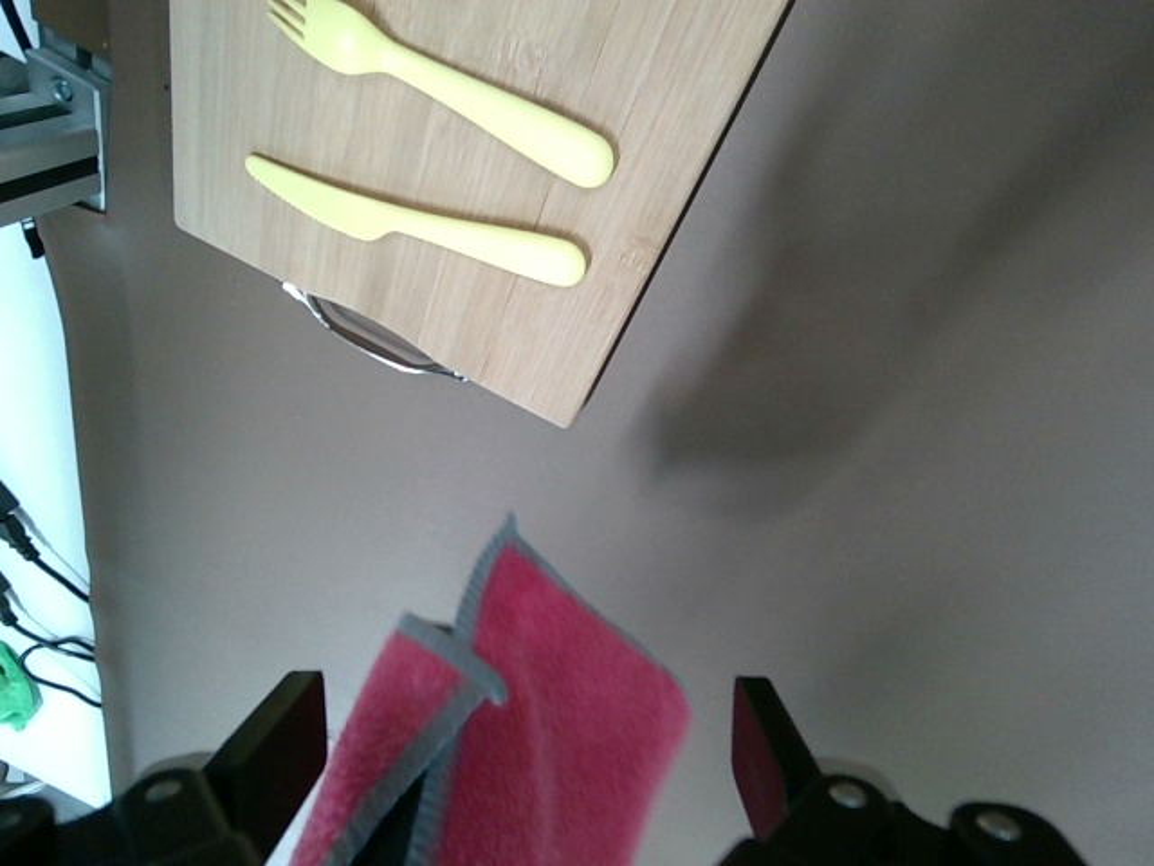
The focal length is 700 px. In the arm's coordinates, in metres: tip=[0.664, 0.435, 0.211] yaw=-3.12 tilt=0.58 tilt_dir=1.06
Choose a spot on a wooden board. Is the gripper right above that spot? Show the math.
Wooden board: pixel (655, 73)
Where the gripper would land: (694, 318)
Error right in the picture ≈ -0.021 m
Error up in the picture ≈ 0.105 m
Picture right, in the arm's axes = (cos(yaw), sin(yaw)) = (cos(-3.12), sin(-3.12)) = (-1.000, -0.022)
Picture up, in the arm's axes = (-sin(yaw), cos(yaw)) = (0.022, -1.000)
Move = error right × picture right + error up × picture up = -0.021 × (-1.000, -0.022) + 0.105 × (0.022, -1.000) = (0.023, -0.105) m
New position = tip + move = (0.664, 0.435) + (0.023, -0.105) = (0.687, 0.330) m
Distance to move = √(0.023² + (-0.105)²) = 0.107 m
Lined up (within 0.02 m)? 0.107 ≥ 0.02, so no
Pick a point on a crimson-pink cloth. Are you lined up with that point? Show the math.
Crimson-pink cloth: pixel (550, 780)
Where the gripper would land: (694, 318)
Error right in the picture ≈ 0.005 m, ignoring height (the point only appears left of the landing spot because of the viewpoint)
Error up in the picture ≈ -0.027 m
Picture right, in the arm's axes = (cos(yaw), sin(yaw)) = (cos(-3.12), sin(-3.12)) = (-1.000, -0.022)
Picture up, in the arm's axes = (-sin(yaw), cos(yaw)) = (0.022, -1.000)
Move = error right × picture right + error up × picture up = 0.005 × (-1.000, -0.022) + (-0.027) × (0.022, -1.000) = (-0.006, 0.027) m
New position = tip + move = (0.664, 0.435) + (-0.006, 0.027) = (0.658, 0.462) m
Distance to move = √((-0.006)² + 0.027²) = 0.028 m
Lined up (within 0.02 m)? 0.028 ≥ 0.02, so no
